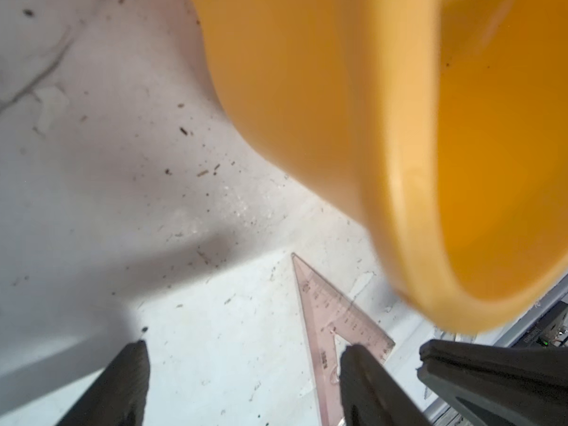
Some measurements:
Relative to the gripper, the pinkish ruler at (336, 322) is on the right.
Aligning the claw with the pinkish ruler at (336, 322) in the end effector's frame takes 4 centimetres to the right and 4 centimetres down.
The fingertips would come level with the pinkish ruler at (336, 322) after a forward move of 5 centimetres.
